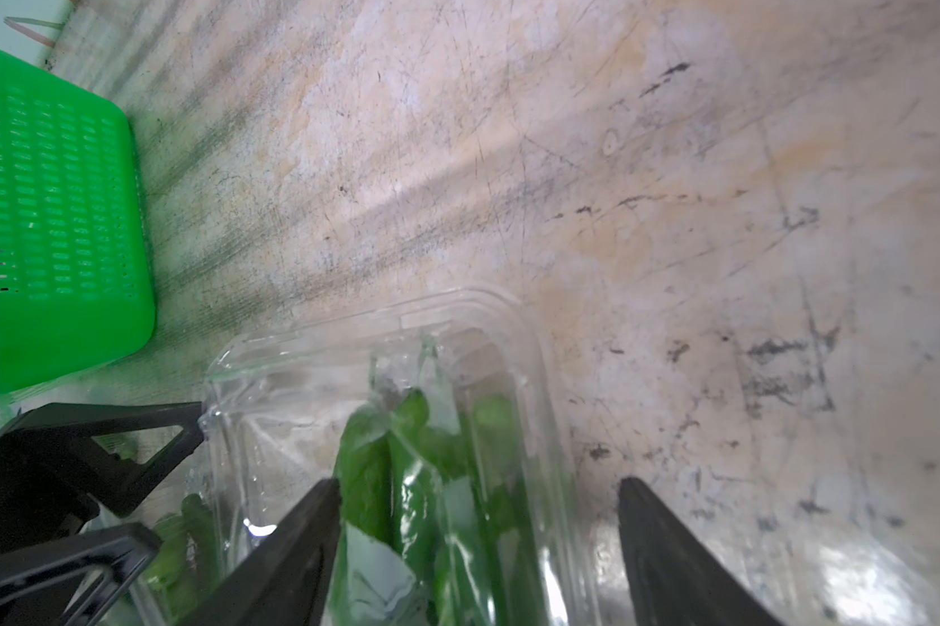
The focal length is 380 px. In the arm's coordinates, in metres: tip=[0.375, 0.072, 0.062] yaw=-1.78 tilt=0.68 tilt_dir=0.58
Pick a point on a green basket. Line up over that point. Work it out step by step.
Green basket: pixel (51, 279)
Where the gripper would land: (553, 436)
Error right in the image: about -0.322 m
Error up in the image: about 0.055 m
Image right, in the arm's axes = (cos(yaw), sin(yaw)) = (cos(-1.78), sin(-1.78)) = (-0.208, -0.978)
Image up, in the arm's axes = (-sin(yaw), cos(yaw)) = (0.978, -0.208)
Move = error right * image right + error up * image up = -0.322 * (-0.208, -0.978) + 0.055 * (0.978, -0.208) = (0.121, 0.303) m
Target = tip + move = (0.375, 0.072) + (0.121, 0.303) = (0.496, 0.375) m
Distance to move = sqrt(0.121^2 + 0.303^2) = 0.326 m
Already lined up (within 0.02 m)? 0.326 >= 0.02, so no
